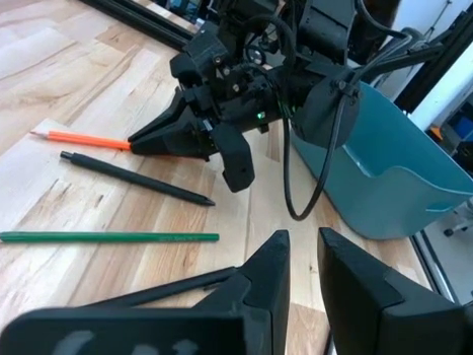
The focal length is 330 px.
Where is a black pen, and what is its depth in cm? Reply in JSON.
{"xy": [78, 158], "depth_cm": 29.3}
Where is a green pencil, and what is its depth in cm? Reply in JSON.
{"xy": [6, 237], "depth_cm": 21.8}
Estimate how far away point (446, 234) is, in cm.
282.6
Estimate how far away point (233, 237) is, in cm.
32.9
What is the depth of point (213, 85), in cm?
31.8
